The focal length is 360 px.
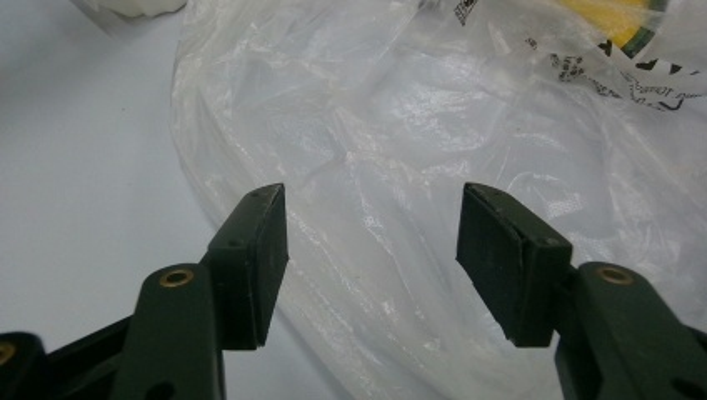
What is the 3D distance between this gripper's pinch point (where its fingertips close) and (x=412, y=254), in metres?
0.055

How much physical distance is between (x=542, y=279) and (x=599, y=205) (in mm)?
103

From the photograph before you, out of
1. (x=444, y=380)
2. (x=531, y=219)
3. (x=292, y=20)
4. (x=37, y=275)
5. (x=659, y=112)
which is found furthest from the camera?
(x=292, y=20)

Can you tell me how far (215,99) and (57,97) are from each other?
0.143 metres

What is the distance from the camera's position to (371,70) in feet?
0.728

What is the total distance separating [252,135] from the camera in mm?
222

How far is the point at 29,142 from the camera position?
26.3 cm

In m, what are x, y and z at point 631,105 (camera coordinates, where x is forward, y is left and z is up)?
(0.160, -0.125, 0.043)

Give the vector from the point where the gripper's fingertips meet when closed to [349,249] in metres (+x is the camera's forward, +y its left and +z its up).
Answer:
(0.058, 0.010, -0.014)

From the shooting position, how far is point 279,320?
16.1 cm

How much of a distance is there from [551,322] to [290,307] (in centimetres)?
11.4

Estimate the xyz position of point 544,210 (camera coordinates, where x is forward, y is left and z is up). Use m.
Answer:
(0.157, -0.084, -0.004)

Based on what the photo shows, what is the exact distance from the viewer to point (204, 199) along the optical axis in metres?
0.205

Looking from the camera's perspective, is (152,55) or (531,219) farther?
(152,55)

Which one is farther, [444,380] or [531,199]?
[531,199]

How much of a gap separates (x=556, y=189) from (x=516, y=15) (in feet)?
0.299

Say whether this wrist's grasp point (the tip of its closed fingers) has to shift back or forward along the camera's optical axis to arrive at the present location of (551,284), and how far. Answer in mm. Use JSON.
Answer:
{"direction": "back", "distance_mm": 39}

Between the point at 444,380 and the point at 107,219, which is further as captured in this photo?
the point at 107,219

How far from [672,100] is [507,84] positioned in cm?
6.9

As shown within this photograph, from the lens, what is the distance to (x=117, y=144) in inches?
9.61

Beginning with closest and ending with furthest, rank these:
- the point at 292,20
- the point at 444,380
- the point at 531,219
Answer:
the point at 531,219
the point at 444,380
the point at 292,20

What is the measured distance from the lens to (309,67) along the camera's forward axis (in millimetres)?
239

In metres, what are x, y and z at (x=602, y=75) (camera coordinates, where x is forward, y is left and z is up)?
(0.166, -0.116, 0.058)

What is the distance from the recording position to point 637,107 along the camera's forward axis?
15.9 centimetres

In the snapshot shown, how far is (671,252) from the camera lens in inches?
5.33

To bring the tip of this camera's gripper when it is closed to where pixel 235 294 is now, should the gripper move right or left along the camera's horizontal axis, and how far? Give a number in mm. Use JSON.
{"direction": "left", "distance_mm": 32}

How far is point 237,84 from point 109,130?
97 mm
